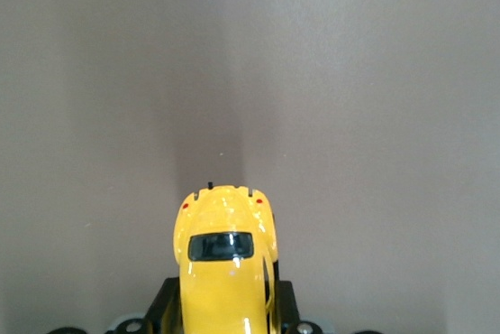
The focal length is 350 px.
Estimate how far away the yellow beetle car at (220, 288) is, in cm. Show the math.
Actual size ≈ 4.0 cm
Edges: (180, 292), (274, 283)
Size in pixels = sqrt((274 - 180)^2 + (292 - 283)^2) = 94 px
Depth = focal length * actual size / size in pixels = 350 * 4.0 / 94 = 14.9 cm
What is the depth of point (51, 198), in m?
0.256
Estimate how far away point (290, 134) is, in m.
0.246
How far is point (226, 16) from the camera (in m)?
0.241
